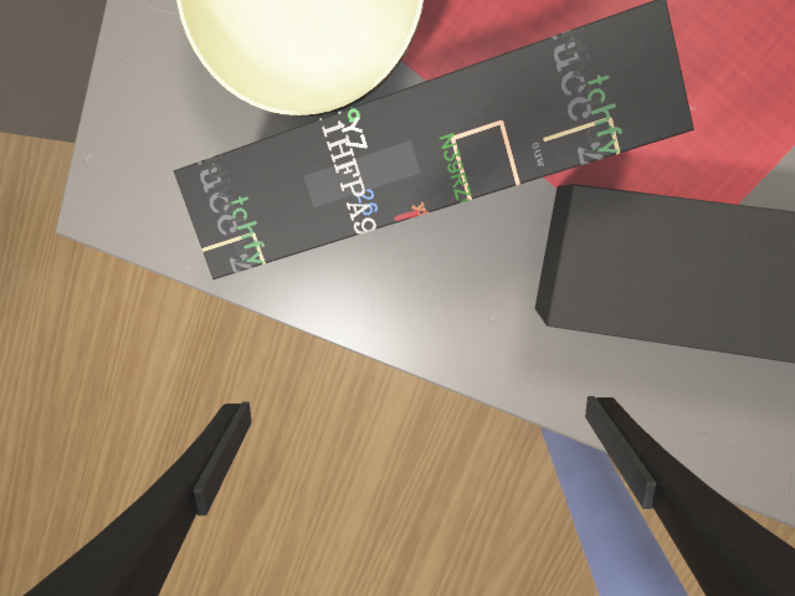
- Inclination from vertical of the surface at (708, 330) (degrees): 90°
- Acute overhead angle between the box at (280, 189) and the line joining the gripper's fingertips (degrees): 16°
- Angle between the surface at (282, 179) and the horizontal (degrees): 0°
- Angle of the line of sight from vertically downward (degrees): 13°
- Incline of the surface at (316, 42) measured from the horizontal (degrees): 0°
